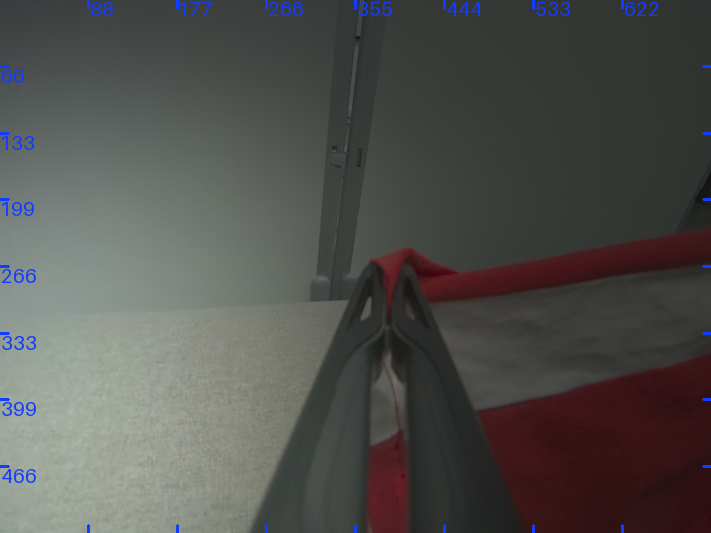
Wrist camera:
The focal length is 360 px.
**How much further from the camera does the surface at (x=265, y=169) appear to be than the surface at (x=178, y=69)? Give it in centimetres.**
10.0

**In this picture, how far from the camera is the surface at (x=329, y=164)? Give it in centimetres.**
64.3

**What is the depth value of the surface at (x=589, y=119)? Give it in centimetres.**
72.5

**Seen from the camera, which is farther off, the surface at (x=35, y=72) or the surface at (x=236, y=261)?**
surface at (x=236, y=261)

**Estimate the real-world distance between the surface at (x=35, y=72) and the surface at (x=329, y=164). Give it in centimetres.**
42.7

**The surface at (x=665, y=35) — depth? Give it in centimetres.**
67.1

